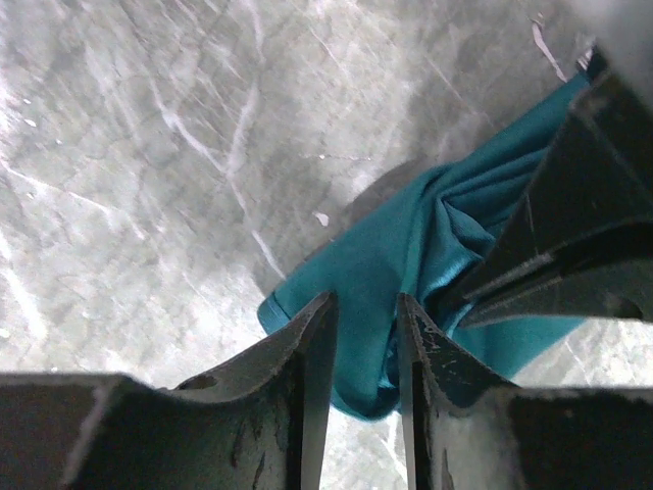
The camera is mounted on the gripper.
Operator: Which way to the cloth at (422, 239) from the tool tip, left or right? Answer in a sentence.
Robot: With the gripper as reference, the cloth at (422, 239) sits to the right.
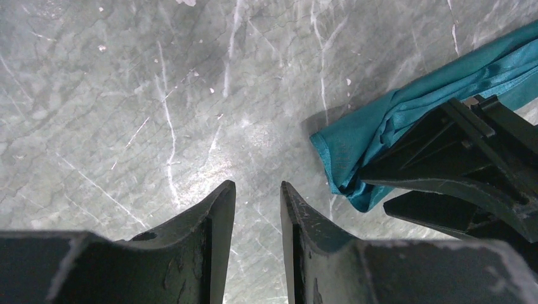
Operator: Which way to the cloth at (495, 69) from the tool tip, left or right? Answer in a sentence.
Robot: With the gripper as reference, the cloth sits to the right.
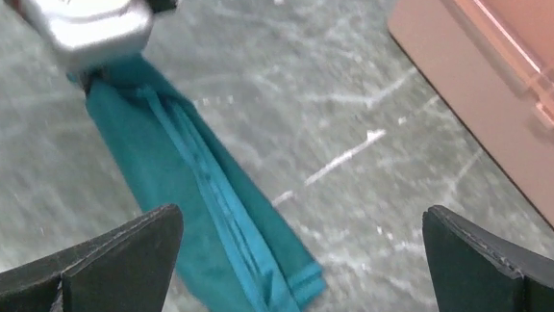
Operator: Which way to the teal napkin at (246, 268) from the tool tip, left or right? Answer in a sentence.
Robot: With the gripper as reference, the teal napkin sits to the left.
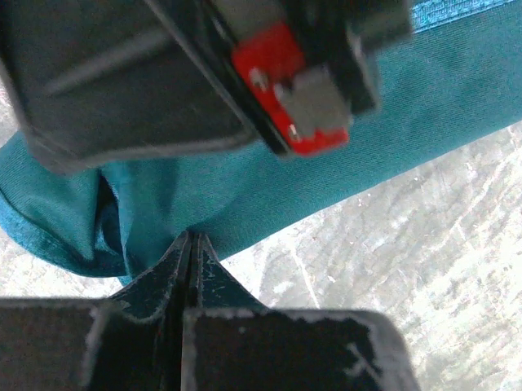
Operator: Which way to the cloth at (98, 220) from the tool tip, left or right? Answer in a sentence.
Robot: With the gripper as reference, the cloth sits to the left.
